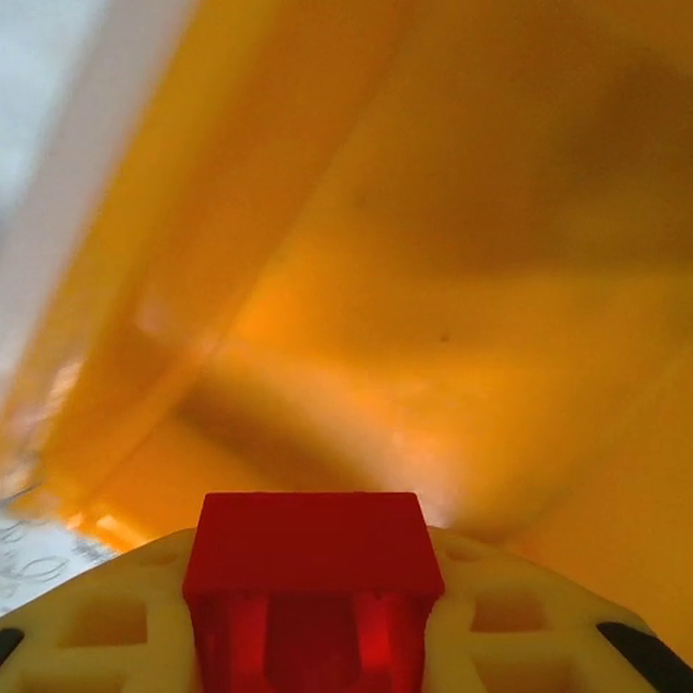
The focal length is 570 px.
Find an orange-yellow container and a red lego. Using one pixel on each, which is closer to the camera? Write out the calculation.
Orange-yellow container: pixel (426, 246), depth ≈ 14.0 cm
Red lego: pixel (314, 591), depth ≈ 6.8 cm
Comparison: 6.8 < 14.0
Answer: red lego
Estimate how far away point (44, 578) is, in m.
0.20
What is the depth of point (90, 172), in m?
0.16
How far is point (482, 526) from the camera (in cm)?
15.5
